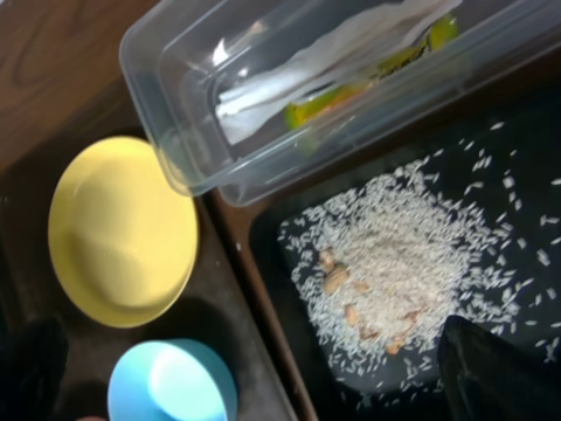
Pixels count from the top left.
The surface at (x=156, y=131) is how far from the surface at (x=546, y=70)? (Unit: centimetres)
26.7 centimetres
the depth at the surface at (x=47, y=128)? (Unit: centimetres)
41.7 centimetres
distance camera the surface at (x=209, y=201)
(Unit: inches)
13.7 inches
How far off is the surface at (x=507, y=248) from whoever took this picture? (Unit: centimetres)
27.2 centimetres
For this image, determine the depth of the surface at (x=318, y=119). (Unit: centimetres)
22.5 centimetres
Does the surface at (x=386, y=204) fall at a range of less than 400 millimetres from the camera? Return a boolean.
true
